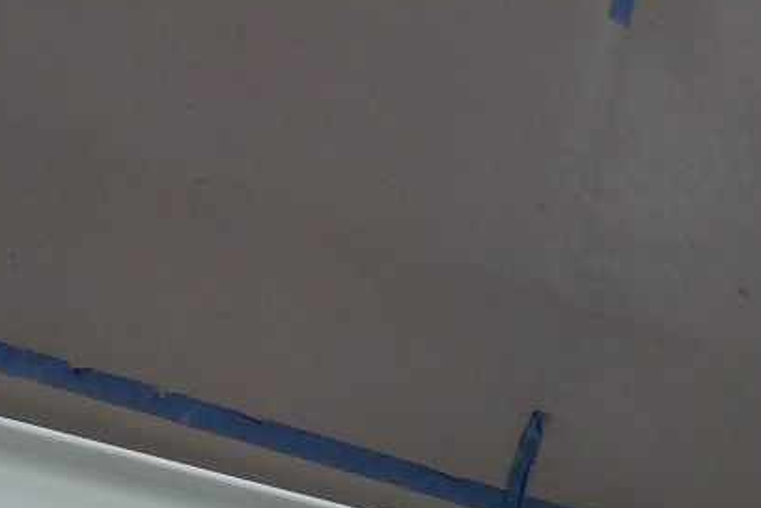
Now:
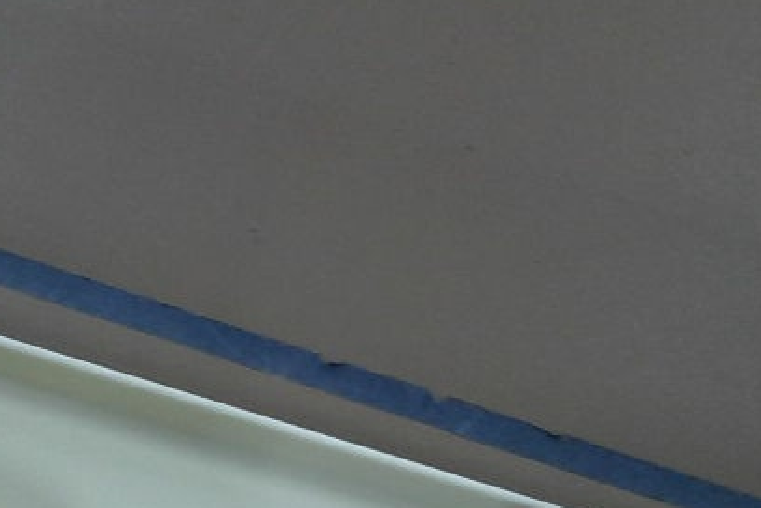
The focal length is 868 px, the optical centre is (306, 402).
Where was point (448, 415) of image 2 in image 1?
[172, 408]
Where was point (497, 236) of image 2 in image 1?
[215, 258]
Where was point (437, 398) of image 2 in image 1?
[165, 394]
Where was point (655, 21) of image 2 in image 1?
[356, 67]
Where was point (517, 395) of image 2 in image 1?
[228, 389]
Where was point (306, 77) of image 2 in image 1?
[53, 120]
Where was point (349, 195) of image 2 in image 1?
[91, 225]
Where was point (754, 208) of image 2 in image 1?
[427, 229]
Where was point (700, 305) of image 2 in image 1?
[379, 311]
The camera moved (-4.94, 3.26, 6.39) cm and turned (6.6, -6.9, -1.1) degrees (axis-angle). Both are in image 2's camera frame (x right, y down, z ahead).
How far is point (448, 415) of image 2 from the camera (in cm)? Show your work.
Match in image 1: (172, 408)
Lens distortion: small
Corrected for the turn = (172, 408) rotated by (-6.6, 6.9, 1.1) degrees = (276, 506)
Parallax in x = 276 − 448 = -172 px
Pixels from centre = 276 − 306 = -30 px
Depth = (focal length × move right − pixels from centre × move ahead) ÷ parallax = (868 × (-4.94) − (-30) × 6.39) ÷ (-172) = (-4287.92 − (-191.7)) ÷ (-172) = -4096.22 ÷ (-172) = 23.8 cm
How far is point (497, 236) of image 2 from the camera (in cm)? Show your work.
Match in image 1: (215, 258)
Lens distortion: small
Corrected for the turn = (215, 258) rotated by (-6.6, 6.9, 1.1) degrees = (322, 359)
Parallax in x = 322 − 497 = -175 px
Pixels from centre = 322 − 306 = 16 px
Depth = (focal length × move right − pixels from centre × move ahead) ÷ parallax = (868 × (-4.94) − 16 × 6.39) ÷ (-175) = (-4287.92 − 102.24) ÷ (-175) = -4390.16 ÷ (-175) = 25.1 cm
